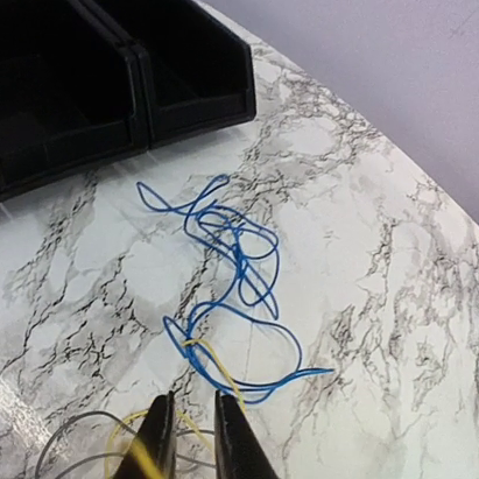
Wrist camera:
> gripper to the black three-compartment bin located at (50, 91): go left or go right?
Left
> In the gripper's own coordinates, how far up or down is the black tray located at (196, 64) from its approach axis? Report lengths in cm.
Up 6.1 cm
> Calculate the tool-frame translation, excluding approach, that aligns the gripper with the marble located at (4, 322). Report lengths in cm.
Left 10.5 cm and down 5.2 cm
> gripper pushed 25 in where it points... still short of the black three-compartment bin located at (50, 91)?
No
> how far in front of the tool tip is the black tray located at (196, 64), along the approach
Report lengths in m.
Roughly 0.318 m
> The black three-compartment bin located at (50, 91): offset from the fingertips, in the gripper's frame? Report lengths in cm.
Left 12.3 cm, up 4.6 cm and forward 26.5 cm
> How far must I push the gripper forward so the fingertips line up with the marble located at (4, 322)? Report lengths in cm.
Roughly 8.8 cm
